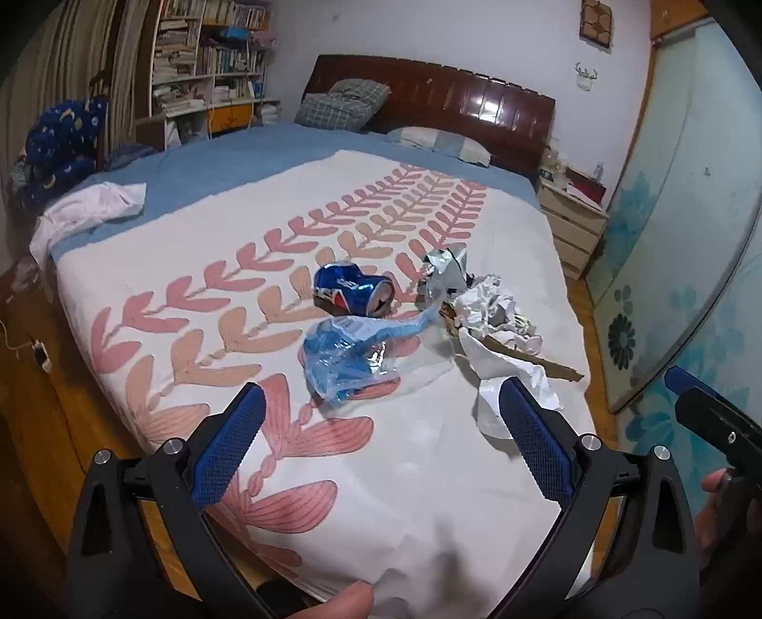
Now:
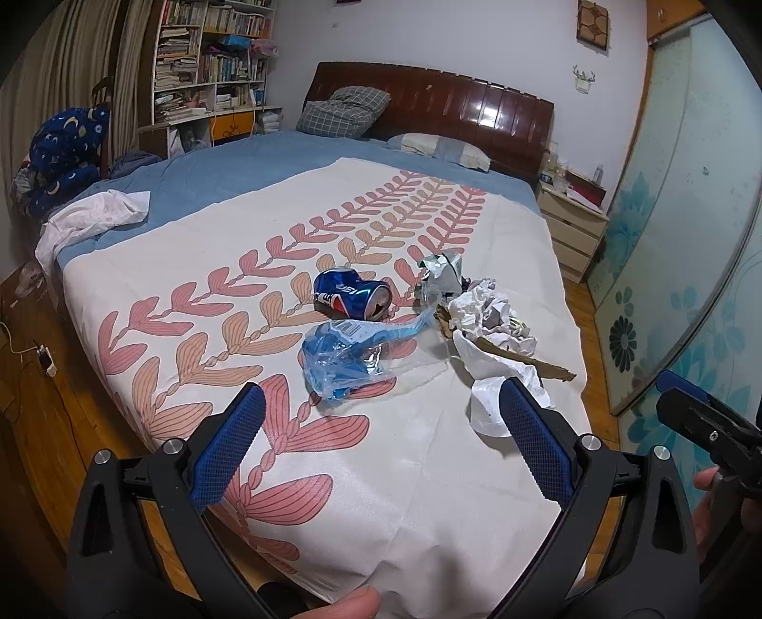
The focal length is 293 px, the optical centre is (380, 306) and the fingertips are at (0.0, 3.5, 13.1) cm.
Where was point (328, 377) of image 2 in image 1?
[331, 377]
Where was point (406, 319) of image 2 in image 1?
[408, 316]
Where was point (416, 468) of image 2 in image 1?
[420, 472]
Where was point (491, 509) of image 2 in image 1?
[496, 513]
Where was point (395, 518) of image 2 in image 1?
[400, 525]
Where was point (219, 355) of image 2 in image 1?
[215, 353]
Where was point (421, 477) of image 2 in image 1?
[426, 482]
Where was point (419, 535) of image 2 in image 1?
[425, 543]
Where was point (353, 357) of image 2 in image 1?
[355, 355]
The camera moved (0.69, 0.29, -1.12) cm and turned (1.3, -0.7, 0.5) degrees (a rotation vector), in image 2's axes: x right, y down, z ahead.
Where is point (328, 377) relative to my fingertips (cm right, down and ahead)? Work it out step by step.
Match in image 1: (331, 377)
Lens distortion: small
With the camera's turn undone = (331, 377) rotated by (-1.3, 0.7, -0.5) degrees = (335, 384)
Disparity in x = 335 - 328 = 7 px, too small to triangulate
Depth ≈ 24.2 cm
Right of the camera ≈ -4.4 cm
Down from the camera ≈ 6.0 cm
Offset = (right, down, depth) - fingertips = (-4.4, 6.0, 24.2) - (0.0, 3.5, 13.1) = (-4.4, 2.5, 11.1) cm
Would the fingertips close on that exact spot? no
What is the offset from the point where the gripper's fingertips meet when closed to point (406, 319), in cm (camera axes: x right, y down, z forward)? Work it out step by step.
Match in image 1: (408, 316)
Lens distortion: small
With the camera's turn undone = (408, 316) rotated by (-1.3, 0.7, -0.5) degrees = (412, 322)
Disparity in x = 412 - 406 = 6 px, too small to triangulate
Depth ≈ 38.2 cm
Right of the camera = (x - centre x) * depth / focal length = (406 - 380) * 38.2 / 293 = 3.4 cm
Down from the camera = (y - centre y) * depth / focal length = (319 - 306) * 38.2 / 293 = 1.7 cm
Offset = (right, down, depth) - fingertips = (3.4, 1.7, 38.2) - (0.0, 3.5, 13.1) = (3.4, -1.8, 25.1) cm
Would the fingertips close on that exact spot? no
